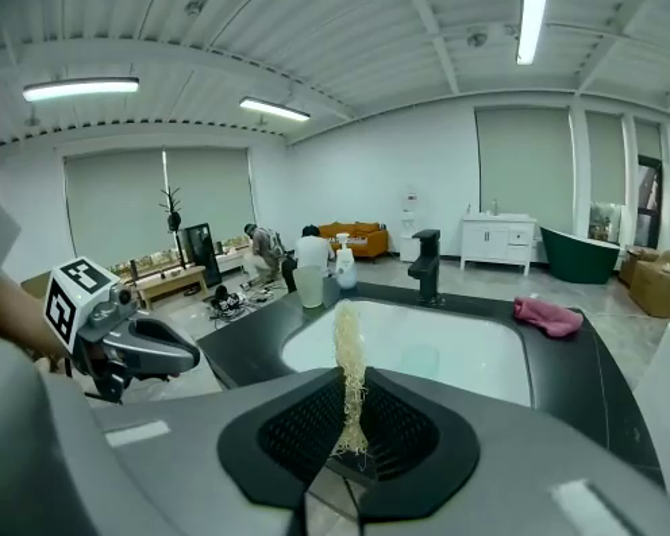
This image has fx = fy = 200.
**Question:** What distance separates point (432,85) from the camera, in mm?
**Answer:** 2313 millimetres

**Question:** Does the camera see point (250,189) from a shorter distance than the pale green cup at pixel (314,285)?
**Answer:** no

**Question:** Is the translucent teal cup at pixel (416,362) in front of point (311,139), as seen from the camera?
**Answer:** yes

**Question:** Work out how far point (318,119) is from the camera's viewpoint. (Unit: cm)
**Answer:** 373.5 centimetres

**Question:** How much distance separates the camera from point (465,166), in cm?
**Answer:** 266.3 centimetres

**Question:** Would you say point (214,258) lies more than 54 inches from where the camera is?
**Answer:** yes

